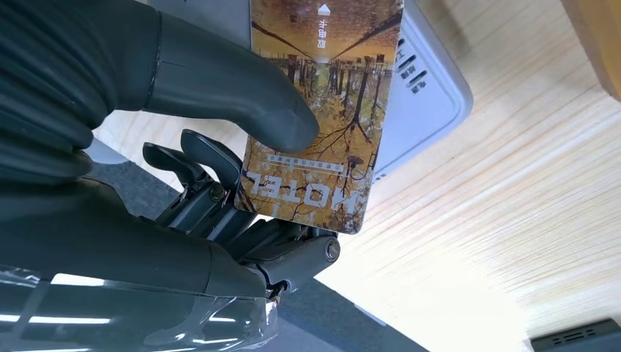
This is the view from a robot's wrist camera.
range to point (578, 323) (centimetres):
24.9
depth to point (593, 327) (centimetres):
24.8
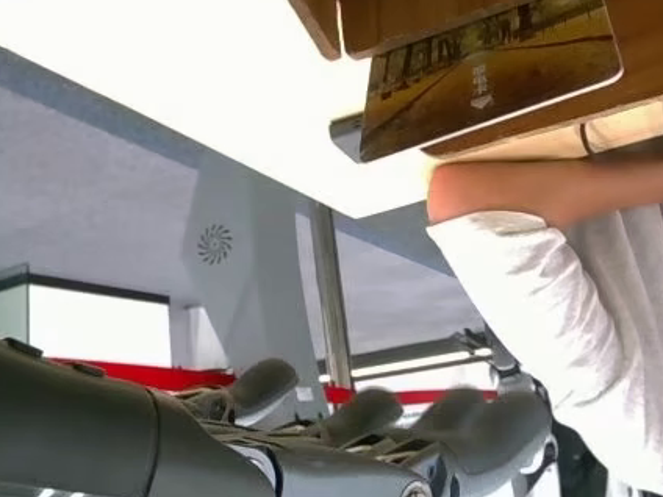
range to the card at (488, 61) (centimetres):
12.8
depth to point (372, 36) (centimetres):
14.6
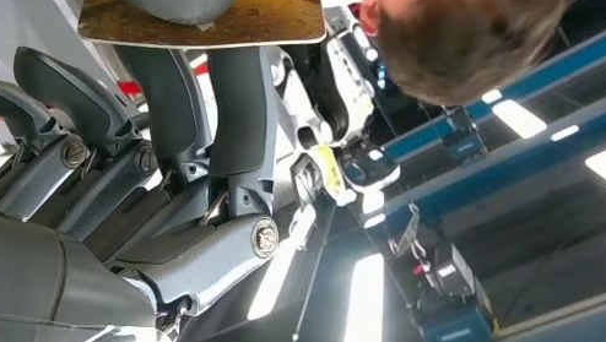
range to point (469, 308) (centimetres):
197.4
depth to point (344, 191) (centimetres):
202.4
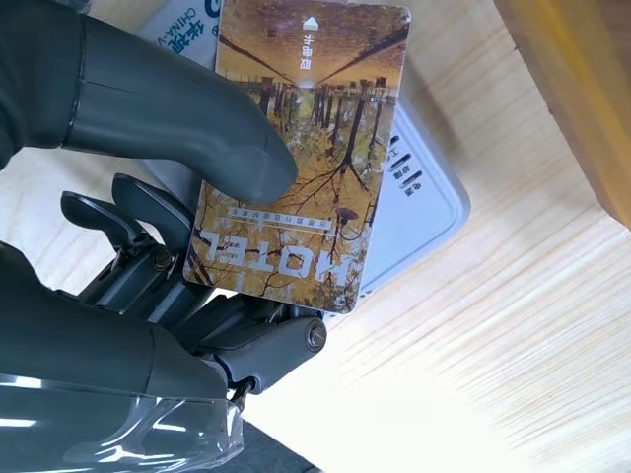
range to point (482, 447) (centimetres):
26.4
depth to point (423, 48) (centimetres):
16.2
